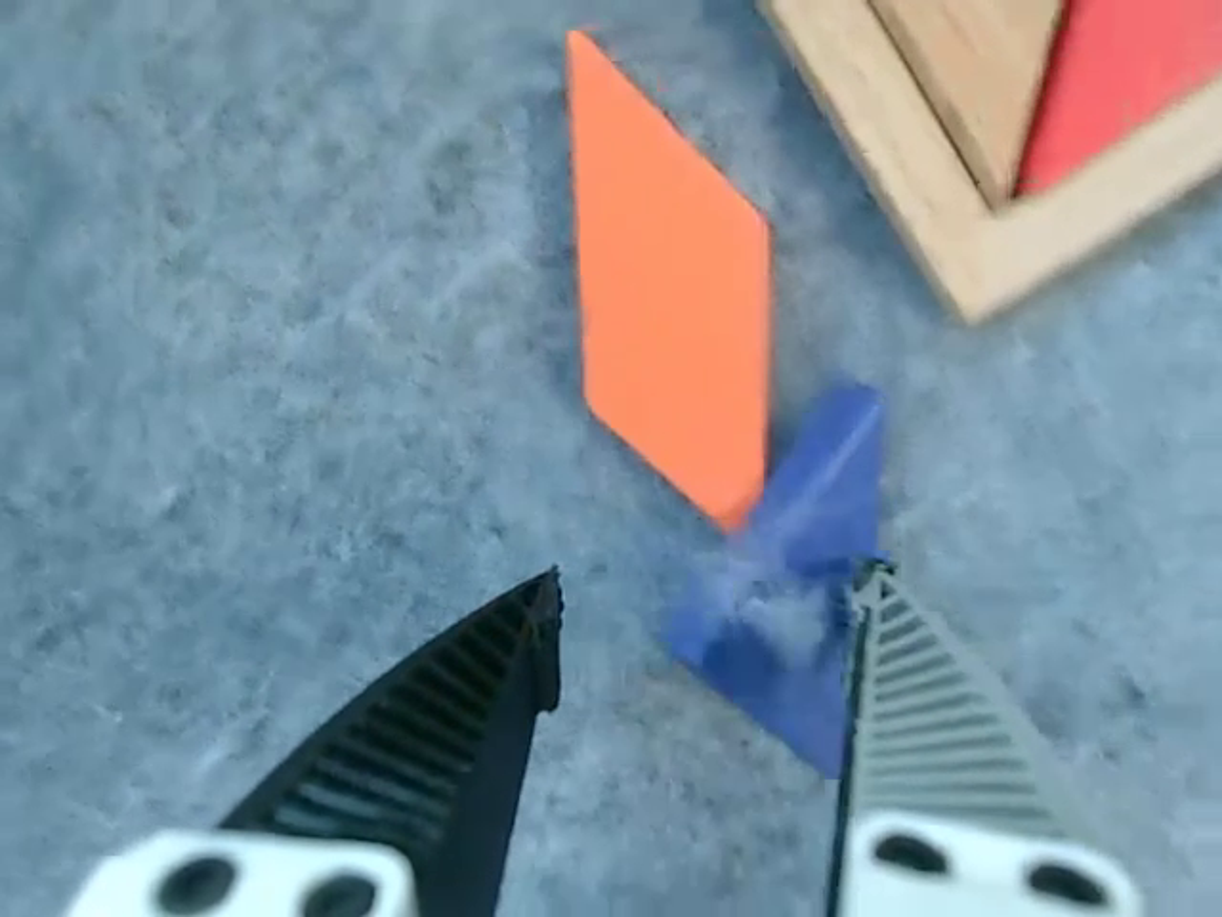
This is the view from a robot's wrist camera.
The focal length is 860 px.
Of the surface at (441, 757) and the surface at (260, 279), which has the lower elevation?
The surface at (260, 279).
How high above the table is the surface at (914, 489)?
0.0 centimetres.
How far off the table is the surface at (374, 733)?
4.9 centimetres.
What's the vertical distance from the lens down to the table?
12.5 centimetres.
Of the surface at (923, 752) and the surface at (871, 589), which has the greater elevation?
The surface at (923, 752).
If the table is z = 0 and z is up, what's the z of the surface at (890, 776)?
5.2 centimetres.
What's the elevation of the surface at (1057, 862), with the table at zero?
6.3 centimetres.
